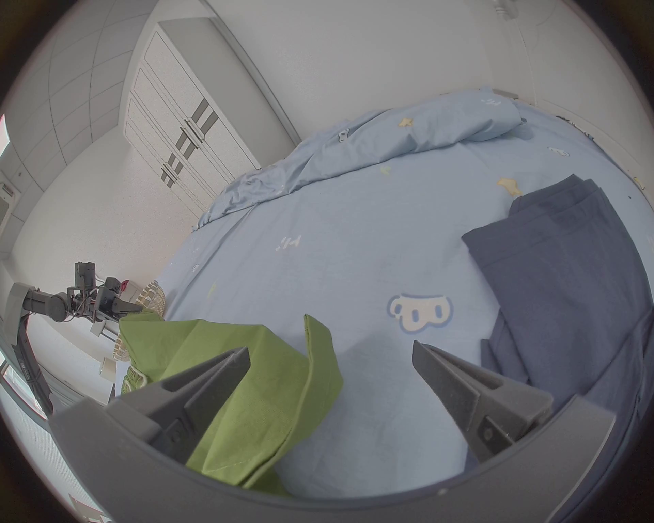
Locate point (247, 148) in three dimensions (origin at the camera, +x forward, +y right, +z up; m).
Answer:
(1.008, -0.533, 0.763)

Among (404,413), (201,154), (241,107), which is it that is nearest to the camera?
(404,413)

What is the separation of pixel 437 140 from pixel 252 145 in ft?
3.88

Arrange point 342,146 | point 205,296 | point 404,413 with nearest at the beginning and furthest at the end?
point 404,413, point 205,296, point 342,146

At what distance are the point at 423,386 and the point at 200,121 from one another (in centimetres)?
162.7

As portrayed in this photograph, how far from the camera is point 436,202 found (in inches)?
7.76

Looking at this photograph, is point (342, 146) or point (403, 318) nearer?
point (403, 318)

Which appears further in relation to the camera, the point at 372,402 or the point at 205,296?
the point at 205,296

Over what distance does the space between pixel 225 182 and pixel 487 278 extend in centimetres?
171.6

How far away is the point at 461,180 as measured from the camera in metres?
0.20

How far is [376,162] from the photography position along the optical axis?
0.35m

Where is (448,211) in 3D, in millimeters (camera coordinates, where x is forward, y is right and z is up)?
(178, 143, 59)

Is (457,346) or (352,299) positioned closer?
(457,346)

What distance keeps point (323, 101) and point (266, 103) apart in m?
0.47

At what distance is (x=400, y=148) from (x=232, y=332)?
1.409ft

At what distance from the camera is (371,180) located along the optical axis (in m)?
0.31

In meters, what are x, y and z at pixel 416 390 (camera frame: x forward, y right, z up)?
(0.096, 0.062, -0.088)

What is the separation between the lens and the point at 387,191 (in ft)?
0.86

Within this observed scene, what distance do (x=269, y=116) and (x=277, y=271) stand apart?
1.50 metres

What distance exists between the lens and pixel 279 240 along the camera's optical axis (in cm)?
31.6

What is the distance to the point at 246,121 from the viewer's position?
96.0 cm

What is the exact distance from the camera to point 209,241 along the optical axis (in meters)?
0.59

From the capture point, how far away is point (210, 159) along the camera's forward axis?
1138 mm
